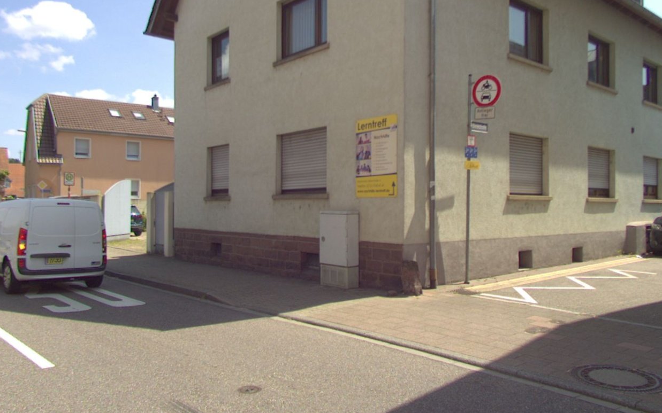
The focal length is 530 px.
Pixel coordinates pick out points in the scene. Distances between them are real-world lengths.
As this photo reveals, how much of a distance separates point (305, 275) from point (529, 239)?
4872 millimetres

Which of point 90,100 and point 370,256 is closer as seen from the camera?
point 370,256

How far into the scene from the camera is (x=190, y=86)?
14.9m

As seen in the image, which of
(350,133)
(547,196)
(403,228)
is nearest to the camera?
(403,228)

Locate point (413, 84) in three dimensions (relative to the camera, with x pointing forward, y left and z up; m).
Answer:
(9.14, -1.39, 2.02)

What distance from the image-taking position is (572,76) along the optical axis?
1309 cm

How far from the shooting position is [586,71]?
1367 cm

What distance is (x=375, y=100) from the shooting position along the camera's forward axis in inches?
375

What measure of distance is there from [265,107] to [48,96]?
3353cm

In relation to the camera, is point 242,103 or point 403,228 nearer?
point 403,228

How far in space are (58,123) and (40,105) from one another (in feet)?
10.3

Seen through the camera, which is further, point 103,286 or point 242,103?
point 242,103

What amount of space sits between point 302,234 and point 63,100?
35117mm

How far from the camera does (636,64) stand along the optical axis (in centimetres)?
1586

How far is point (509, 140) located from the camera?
36.8 ft

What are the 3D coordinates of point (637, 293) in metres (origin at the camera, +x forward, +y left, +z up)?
(8.80, -4.88, -1.34)

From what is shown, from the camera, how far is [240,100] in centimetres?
1291

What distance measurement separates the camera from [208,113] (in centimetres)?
1409

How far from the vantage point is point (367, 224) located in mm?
9663

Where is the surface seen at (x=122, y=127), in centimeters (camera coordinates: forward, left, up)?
(3889, 1551, 570)

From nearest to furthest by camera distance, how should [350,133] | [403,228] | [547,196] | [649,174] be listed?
[403,228] < [350,133] < [547,196] < [649,174]

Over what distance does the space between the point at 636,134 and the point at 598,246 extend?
13.2 feet

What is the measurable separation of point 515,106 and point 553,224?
287cm
